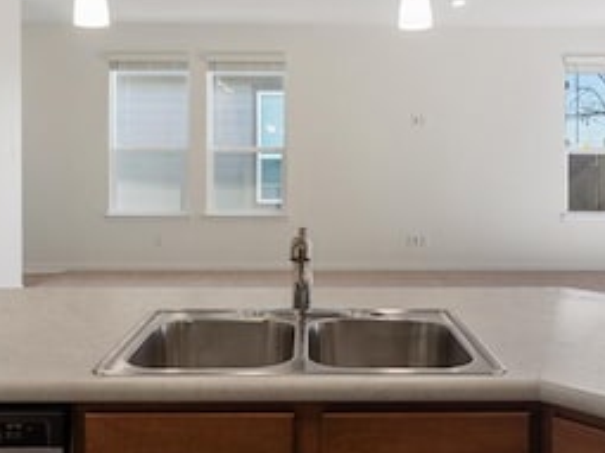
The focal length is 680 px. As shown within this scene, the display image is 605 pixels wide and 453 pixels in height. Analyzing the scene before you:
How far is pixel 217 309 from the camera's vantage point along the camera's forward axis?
198 cm

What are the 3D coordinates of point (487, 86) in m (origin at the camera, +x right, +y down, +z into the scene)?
(1.91, -1.46, 6.84)

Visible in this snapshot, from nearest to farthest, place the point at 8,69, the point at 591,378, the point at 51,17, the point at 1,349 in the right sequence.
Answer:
the point at 591,378 → the point at 1,349 → the point at 8,69 → the point at 51,17

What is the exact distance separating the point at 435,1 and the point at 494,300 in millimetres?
4078

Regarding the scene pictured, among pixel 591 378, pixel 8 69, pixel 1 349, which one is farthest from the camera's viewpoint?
pixel 8 69

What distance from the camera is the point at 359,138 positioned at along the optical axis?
6900mm

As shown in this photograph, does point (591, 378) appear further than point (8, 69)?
No

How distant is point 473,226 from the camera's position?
7.01 metres

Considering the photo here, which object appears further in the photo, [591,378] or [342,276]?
[342,276]

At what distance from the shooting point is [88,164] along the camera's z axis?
6.87 m

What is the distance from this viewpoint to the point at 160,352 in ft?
6.09

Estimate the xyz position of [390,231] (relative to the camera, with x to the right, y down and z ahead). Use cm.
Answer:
(91, 3, 702)

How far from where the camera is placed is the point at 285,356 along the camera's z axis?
1.90m

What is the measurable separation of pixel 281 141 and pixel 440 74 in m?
1.78

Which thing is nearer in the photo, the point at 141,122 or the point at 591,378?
the point at 591,378

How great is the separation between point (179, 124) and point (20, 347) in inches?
216

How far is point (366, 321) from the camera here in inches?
76.2

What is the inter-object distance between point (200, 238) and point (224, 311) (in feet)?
16.7

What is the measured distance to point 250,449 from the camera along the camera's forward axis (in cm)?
139

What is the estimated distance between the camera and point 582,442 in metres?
1.31

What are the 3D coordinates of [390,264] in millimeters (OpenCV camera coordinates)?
(916, 369, 7063)

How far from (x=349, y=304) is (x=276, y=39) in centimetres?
515

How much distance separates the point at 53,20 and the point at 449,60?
13.0ft
